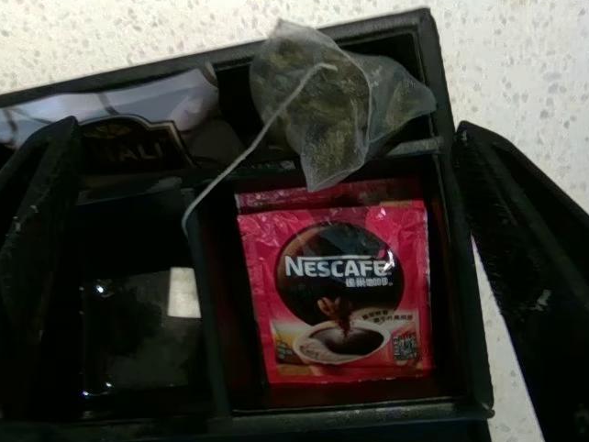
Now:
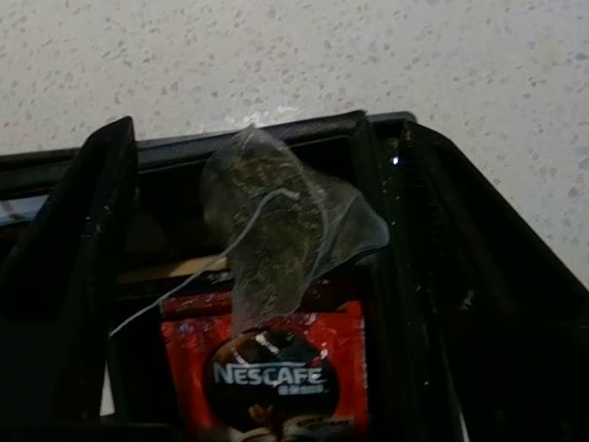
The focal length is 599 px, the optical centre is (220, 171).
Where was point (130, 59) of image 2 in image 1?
[140, 24]
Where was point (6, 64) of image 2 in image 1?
[30, 37]
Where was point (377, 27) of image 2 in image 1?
out of view
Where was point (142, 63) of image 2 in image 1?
[151, 27]
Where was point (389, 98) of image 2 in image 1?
hidden
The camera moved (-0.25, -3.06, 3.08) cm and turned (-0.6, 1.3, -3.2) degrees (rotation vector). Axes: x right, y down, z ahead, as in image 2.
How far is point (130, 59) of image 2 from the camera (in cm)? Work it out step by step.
Match in image 1: (140, 24)
Lens distortion: small
With the camera's turn undone = (140, 24) rotated by (0.6, -1.3, 3.2) degrees = (134, 12)
Disparity in y = 12 - 59 = -47 px
Pixels from centre = 12 - 171 = -159 px
Depth = (focal length * move down - pixels from centre * move ahead) / disparity = (599 * (-3.06) - (-159) * 3.08) / (-47) = (-1832.94 - (-489.72)) / (-47) = -1343.22 / (-47) = 28.6 cm
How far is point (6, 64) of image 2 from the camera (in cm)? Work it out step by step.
Match in image 1: (30, 37)
Lens distortion: small
With the camera's turn undone = (30, 37) rotated by (0.6, -1.3, 3.2) degrees = (22, 18)
Disparity in y = 18 - 64 = -46 px
Pixels from centre = 18 - 171 = -153 px
Depth = (focal length * move down - pixels from centre * move ahead) / disparity = (599 * (-3.06) - (-153) * 3.08) / (-46) = (-1832.94 - (-471.24)) / (-46) = -1361.7 / (-46) = 29.6 cm
